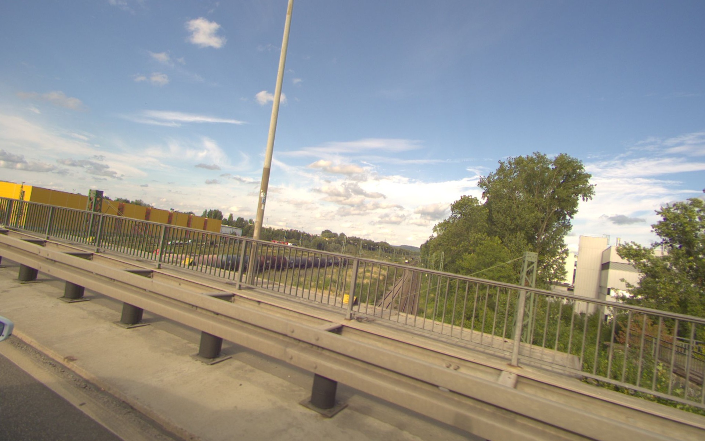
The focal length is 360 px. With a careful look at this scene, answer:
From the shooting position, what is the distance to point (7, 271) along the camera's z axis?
583 cm

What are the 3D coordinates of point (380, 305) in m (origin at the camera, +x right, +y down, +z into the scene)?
(4.92, 13.46, 67.50)

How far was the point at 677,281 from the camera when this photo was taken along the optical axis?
82.8ft

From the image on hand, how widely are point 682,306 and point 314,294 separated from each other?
4010 cm

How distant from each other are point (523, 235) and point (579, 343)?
62718 mm

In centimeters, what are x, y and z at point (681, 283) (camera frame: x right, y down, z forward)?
(2248, 352, 2487)

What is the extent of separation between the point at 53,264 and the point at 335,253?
373cm

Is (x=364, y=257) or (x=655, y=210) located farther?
(x=655, y=210)

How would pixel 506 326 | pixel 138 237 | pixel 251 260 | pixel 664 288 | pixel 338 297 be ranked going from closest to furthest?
pixel 251 260 < pixel 138 237 < pixel 506 326 < pixel 664 288 < pixel 338 297

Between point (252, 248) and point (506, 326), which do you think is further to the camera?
point (506, 326)

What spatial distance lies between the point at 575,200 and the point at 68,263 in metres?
89.4

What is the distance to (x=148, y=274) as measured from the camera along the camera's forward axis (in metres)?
7.31

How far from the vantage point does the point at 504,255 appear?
4789cm

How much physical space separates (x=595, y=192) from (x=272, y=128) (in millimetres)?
91106

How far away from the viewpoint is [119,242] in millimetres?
8912

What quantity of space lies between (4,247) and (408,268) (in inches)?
229

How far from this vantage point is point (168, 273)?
25.6 feet

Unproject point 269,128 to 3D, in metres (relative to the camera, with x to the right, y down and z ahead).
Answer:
(-1.70, -1.98, 7.33)

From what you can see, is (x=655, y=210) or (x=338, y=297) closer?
(x=655, y=210)

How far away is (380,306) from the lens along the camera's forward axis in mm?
66329

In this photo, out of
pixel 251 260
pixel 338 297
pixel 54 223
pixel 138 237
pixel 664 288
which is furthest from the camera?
pixel 338 297

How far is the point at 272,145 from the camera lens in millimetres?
7409

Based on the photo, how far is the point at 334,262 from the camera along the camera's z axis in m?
6.02
